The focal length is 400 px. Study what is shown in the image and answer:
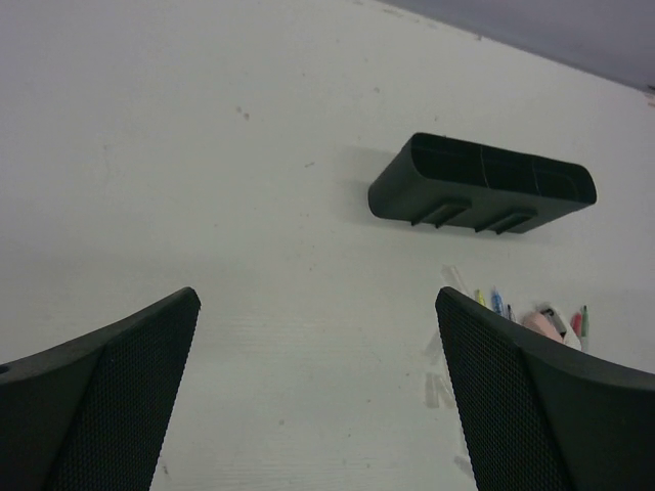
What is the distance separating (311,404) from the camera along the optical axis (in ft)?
1.190

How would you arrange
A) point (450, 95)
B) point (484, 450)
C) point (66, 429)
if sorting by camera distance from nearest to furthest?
point (66, 429)
point (484, 450)
point (450, 95)

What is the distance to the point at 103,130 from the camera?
373 millimetres

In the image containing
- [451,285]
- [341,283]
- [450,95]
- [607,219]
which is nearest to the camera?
[341,283]

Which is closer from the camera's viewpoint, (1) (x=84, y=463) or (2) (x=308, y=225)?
(1) (x=84, y=463)

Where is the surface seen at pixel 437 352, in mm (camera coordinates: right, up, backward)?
(110, -111, -424)

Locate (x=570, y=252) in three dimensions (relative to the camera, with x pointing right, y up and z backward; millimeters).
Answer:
(325, -5, -544)

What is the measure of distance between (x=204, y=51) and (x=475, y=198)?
335mm

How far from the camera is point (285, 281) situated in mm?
390

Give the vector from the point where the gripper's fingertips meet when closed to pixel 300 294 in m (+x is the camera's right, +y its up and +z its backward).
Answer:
(-0.025, -0.020, -0.243)

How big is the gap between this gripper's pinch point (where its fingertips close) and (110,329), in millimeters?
68

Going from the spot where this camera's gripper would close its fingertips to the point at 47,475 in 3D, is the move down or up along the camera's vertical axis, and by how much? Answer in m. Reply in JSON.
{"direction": "down", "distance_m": 0.018}

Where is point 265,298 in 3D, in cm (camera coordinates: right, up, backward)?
(-6.5, -4.7, -37.8)

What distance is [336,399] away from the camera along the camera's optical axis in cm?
37.1

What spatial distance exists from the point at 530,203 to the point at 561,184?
0.214ft

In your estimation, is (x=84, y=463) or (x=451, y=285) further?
(x=451, y=285)

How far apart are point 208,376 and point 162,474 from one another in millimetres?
78

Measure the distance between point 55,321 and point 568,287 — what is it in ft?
1.869

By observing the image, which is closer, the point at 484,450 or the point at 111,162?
the point at 484,450

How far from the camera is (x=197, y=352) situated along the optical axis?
1.124ft

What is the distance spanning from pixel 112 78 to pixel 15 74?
0.254 ft

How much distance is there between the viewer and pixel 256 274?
38.2 centimetres

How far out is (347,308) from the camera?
1.326 ft

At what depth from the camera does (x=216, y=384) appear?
34.1cm

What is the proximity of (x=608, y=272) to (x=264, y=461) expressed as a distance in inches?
20.50

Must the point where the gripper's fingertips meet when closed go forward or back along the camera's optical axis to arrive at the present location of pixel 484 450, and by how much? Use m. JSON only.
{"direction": "back", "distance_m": 0.043}

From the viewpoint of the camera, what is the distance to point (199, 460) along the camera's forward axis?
318 millimetres
